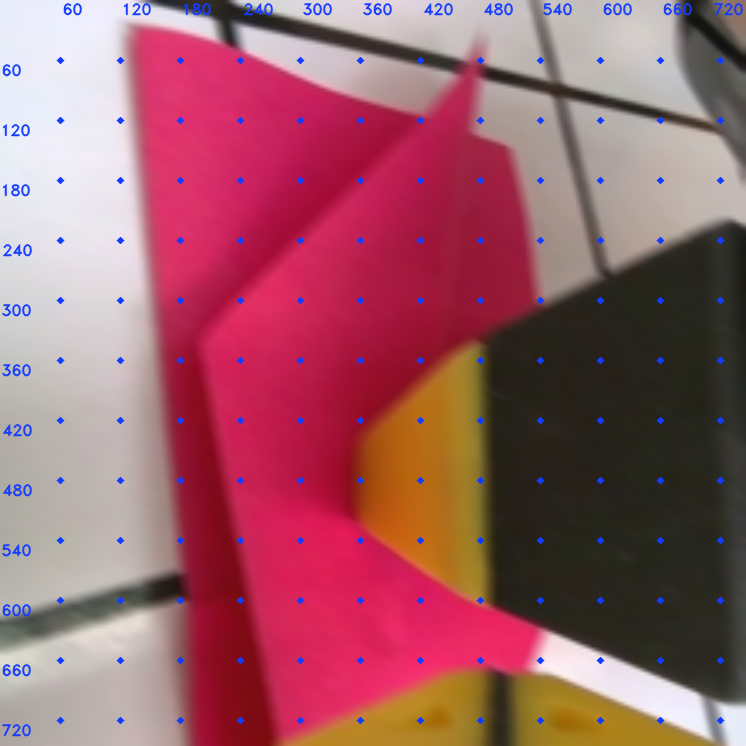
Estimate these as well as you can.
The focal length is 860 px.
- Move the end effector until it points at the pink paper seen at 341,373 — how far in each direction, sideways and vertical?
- 2.9 centimetres left and 0.7 centimetres up.
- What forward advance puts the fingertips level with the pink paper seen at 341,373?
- 7.4 centimetres more.
